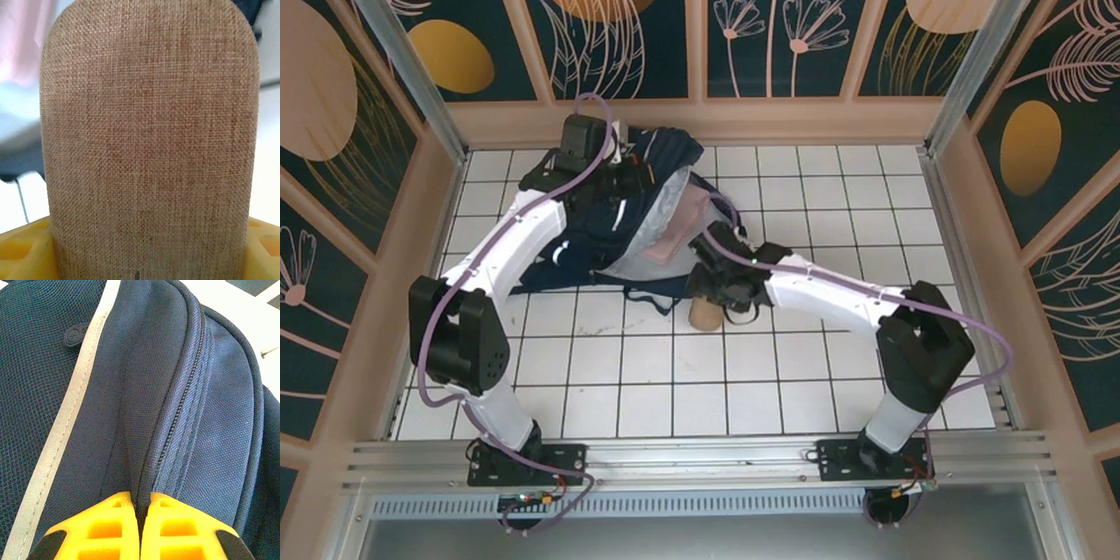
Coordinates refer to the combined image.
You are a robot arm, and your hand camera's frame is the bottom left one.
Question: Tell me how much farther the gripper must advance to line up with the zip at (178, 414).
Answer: 1.3 cm

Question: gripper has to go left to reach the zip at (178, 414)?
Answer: no

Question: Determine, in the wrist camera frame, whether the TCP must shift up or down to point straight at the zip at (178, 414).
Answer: up

